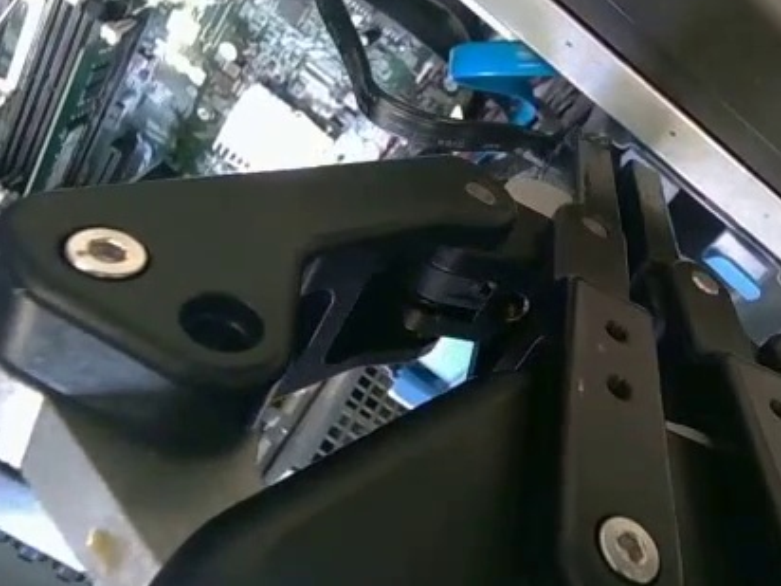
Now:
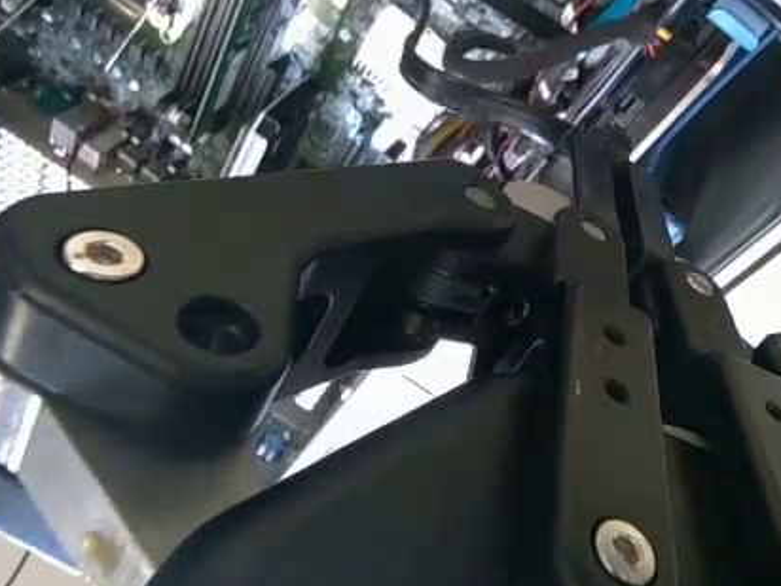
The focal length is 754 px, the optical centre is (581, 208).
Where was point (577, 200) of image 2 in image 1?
on the gripper
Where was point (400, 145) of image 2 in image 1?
hidden
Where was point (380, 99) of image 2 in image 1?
hidden
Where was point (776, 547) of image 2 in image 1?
on the gripper
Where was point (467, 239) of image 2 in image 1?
on the gripper
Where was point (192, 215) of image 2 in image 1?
on the gripper
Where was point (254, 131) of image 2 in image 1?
hidden
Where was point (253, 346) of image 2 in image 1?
on the gripper
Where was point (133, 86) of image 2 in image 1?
out of view
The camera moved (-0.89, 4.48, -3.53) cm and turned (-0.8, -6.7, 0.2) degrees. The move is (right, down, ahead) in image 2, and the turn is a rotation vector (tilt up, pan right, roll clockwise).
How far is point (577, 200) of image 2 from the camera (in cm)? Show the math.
In image 1: it moves with the camera, so can't triangulate
Estimated depth ≈ 13.2 cm
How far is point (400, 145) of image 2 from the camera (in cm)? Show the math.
In image 1: hidden, so can't triangulate
Estimated depth ≈ 44.0 cm
